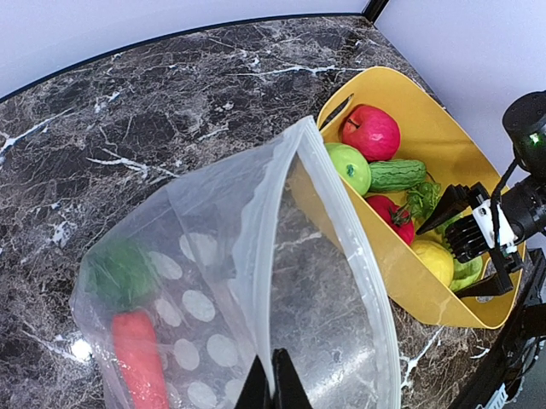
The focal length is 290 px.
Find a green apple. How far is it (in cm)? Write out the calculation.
Position in the image: (351, 165)
Edge pixels: (334, 143), (369, 189)
Span in pixels = sqrt((369 - 334)**2 + (189 - 143)**2) = 58 px
Physical span ~ 6.2 cm
Depth = focal length * physical span / span in pixels = 290 * 6.2 / 58 = 31.0 cm
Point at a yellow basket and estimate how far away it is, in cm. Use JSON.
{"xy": [432, 138], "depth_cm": 35.0}
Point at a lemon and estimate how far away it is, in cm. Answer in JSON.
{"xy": [432, 255], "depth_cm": 28.5}
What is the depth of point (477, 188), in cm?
24.9
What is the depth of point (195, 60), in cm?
39.4
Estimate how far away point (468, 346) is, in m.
0.337
